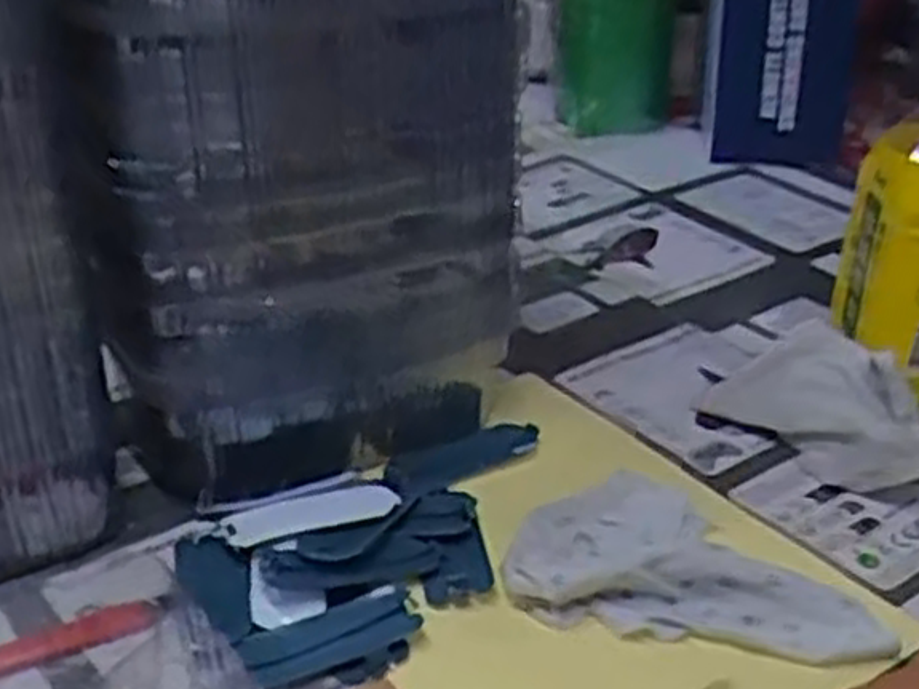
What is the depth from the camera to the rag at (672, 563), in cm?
55.4
